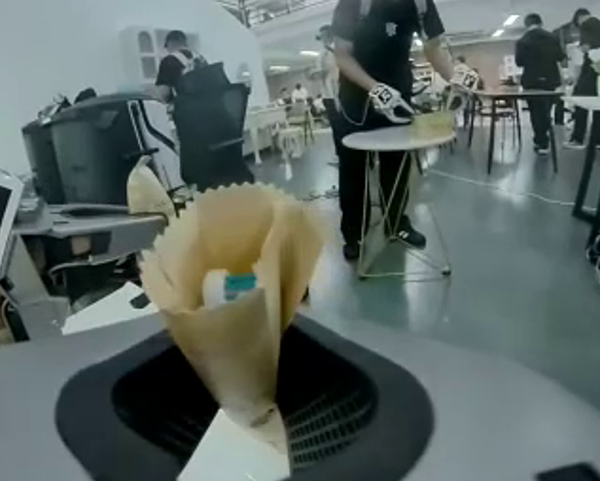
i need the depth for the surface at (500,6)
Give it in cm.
362.4
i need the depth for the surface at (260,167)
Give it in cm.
383.7
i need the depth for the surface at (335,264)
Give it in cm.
164.1
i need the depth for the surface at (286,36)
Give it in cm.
562.7
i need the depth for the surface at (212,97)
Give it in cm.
141.7
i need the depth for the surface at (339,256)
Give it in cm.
170.8
